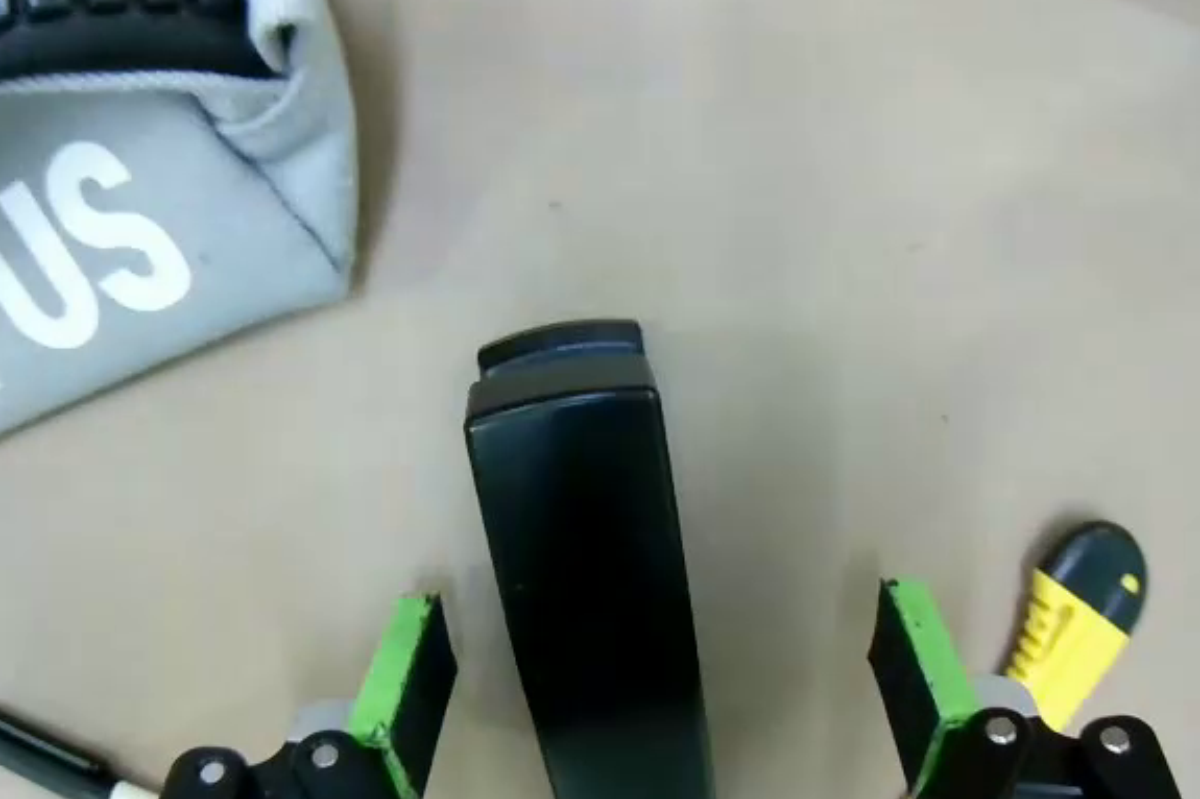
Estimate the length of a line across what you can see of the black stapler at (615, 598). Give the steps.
Actual size ≈ 2.8 cm
Opposite edges: (506, 616), (687, 587)
Apparent size = √((687 − 506)² + (616 − 587)²) = 183 px
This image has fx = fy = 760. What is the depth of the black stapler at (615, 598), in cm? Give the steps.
Depth = focal length × actual size / apparent size = 760 × 2.8 / 183 = 11.6 cm
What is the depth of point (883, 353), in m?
0.155
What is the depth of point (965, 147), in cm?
15.1
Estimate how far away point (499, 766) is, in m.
0.161
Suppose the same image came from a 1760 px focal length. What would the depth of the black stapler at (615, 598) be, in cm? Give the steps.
Depth = focal length × actual size / apparent size = 1760 × 2.8 / 183 = 26.9 cm
